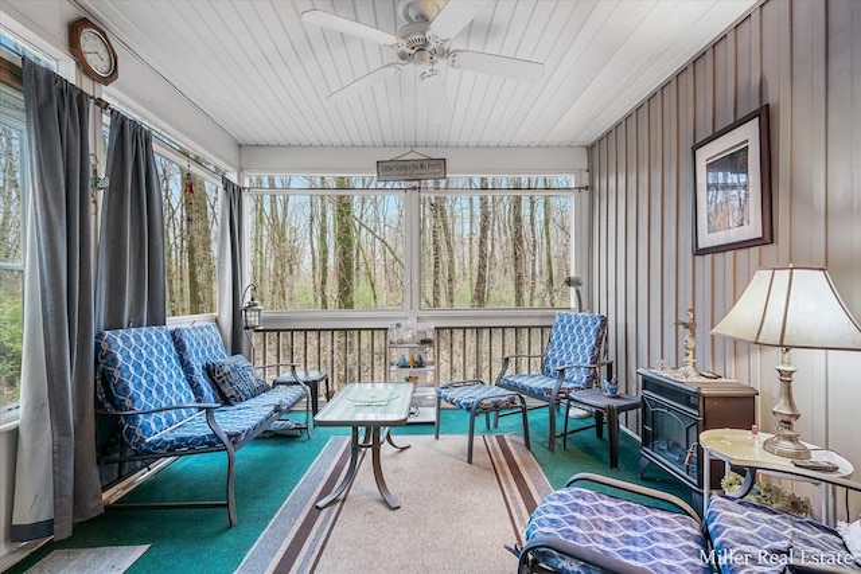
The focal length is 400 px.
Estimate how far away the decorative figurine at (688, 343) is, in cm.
241.4
